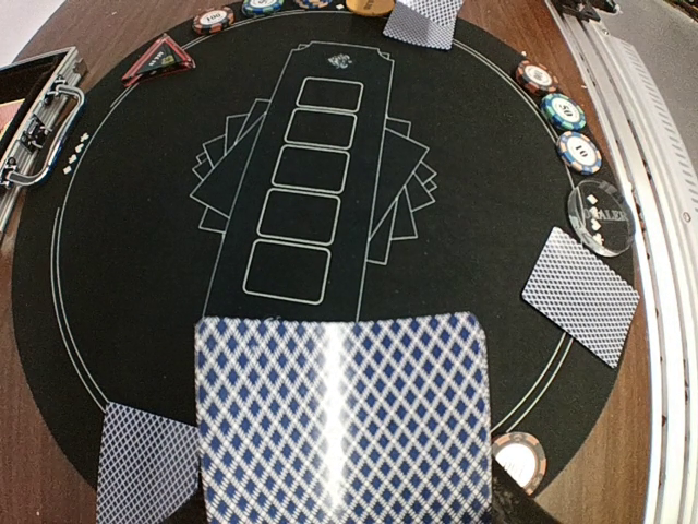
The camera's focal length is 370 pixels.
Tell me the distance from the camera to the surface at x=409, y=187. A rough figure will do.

23cm

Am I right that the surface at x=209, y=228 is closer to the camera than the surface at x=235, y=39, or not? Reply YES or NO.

YES

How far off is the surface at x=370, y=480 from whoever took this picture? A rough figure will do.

6cm

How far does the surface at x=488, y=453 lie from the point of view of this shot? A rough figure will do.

7cm

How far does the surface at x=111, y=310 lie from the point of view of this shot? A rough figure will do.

19cm

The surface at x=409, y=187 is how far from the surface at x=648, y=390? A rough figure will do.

22cm

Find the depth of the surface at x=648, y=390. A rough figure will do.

19cm

